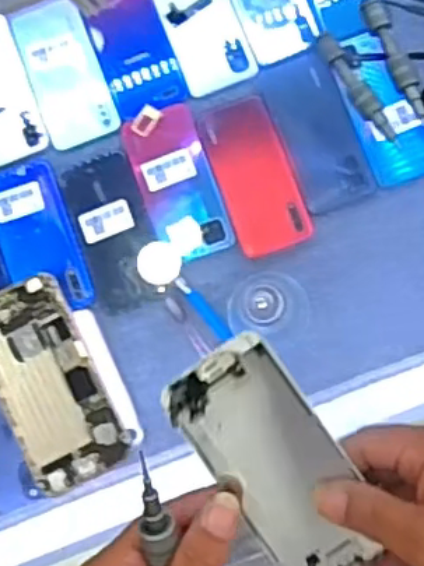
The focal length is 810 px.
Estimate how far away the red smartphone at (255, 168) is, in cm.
82.8
